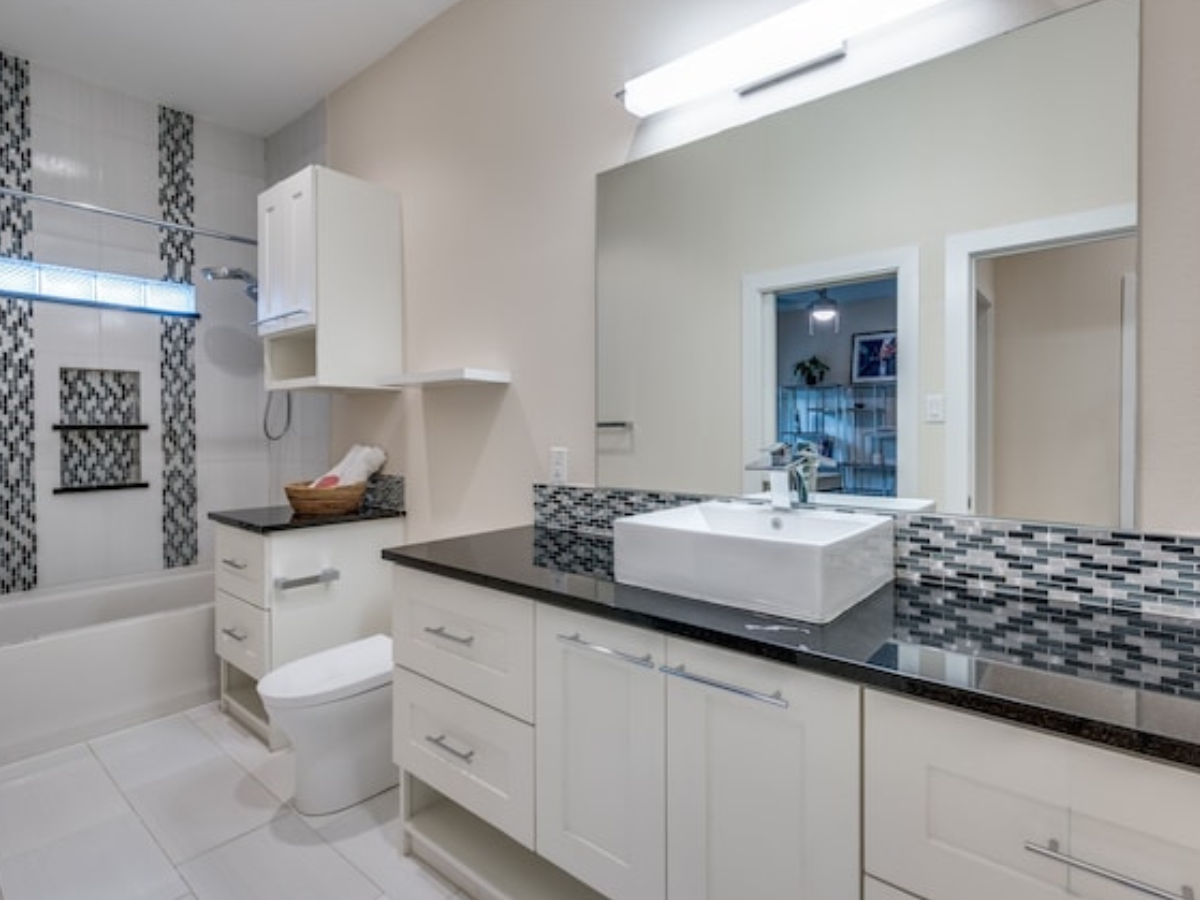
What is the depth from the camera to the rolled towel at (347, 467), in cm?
271.1
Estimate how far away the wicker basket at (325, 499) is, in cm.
252.0
